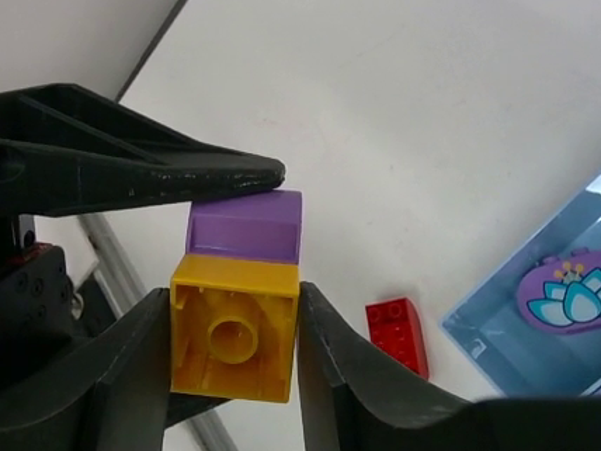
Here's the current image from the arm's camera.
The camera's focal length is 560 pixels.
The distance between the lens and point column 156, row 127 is 0.173 m.
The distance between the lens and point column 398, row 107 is 0.435 m.
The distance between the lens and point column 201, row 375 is 0.142 m.
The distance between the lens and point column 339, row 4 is 0.483 m.
